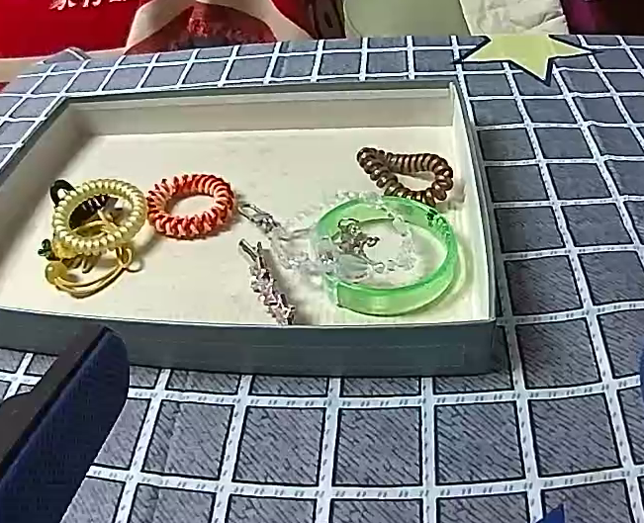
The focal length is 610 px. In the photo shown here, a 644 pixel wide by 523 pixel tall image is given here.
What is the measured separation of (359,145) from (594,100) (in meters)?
0.185

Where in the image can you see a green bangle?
(395, 254)

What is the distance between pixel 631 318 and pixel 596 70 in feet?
0.892

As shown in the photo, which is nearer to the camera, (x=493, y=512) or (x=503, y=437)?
(x=493, y=512)

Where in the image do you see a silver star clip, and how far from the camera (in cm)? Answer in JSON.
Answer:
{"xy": [271, 284], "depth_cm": 30.0}

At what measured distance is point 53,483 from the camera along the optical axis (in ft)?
0.278

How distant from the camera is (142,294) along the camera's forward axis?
1.012 feet

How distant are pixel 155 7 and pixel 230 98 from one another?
659mm

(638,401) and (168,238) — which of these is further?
(168,238)

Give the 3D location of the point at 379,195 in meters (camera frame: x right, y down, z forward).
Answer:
(0.031, -0.036, 0.326)

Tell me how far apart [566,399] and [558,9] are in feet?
1.819

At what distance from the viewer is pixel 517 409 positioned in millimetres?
239

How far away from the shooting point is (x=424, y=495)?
0.714 ft

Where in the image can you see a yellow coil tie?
(98,229)

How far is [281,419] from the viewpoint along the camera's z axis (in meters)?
0.250

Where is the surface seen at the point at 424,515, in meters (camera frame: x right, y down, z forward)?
(0.036, 0.096, 0.212)

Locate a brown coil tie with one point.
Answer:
[405, 173]

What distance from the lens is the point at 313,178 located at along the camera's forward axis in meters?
0.369

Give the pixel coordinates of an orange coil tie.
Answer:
(192, 203)

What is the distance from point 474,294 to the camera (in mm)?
287

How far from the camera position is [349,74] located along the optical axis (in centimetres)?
47.3

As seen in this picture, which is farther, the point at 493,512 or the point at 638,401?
the point at 638,401
